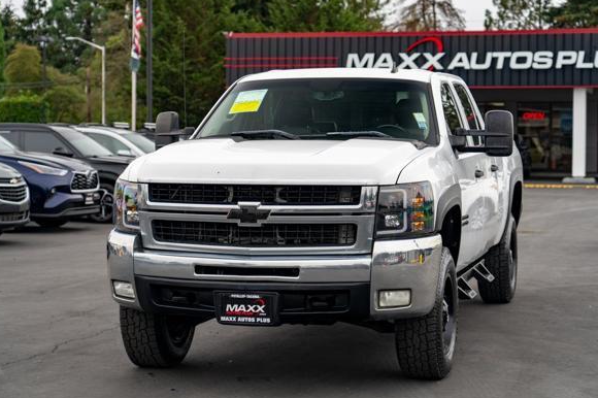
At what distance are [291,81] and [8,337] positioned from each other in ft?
9.54

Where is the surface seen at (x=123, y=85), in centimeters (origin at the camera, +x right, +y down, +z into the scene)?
(-1144, -742, 6793)

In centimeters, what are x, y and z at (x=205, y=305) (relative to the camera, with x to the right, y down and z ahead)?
(-55, 63, 615)

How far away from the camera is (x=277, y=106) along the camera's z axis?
24.8ft

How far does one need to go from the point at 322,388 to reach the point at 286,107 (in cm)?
215

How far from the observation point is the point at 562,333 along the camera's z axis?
8289mm

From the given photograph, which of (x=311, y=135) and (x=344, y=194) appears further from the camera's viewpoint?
(x=311, y=135)

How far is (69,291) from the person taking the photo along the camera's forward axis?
34.1 feet

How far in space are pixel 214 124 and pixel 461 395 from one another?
2.76 metres

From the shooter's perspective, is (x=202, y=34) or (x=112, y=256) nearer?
(x=112, y=256)

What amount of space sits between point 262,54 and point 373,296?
34.5 meters

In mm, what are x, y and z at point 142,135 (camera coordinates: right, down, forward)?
(-3408, -1383, 22767)

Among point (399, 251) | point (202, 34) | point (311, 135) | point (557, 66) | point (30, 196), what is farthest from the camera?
point (202, 34)

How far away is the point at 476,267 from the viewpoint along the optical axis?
9.11 metres

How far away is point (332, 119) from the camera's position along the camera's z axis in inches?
289

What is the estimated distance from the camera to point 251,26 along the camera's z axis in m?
59.2

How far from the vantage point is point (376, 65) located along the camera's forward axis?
38.8 meters

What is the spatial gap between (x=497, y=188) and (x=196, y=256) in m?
3.61

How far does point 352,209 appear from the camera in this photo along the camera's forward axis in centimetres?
594

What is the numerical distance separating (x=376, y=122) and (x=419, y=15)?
5975 cm

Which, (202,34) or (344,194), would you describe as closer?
(344,194)

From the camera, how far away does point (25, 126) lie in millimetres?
19536

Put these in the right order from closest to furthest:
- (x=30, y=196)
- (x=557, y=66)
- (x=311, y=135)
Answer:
(x=311, y=135)
(x=30, y=196)
(x=557, y=66)
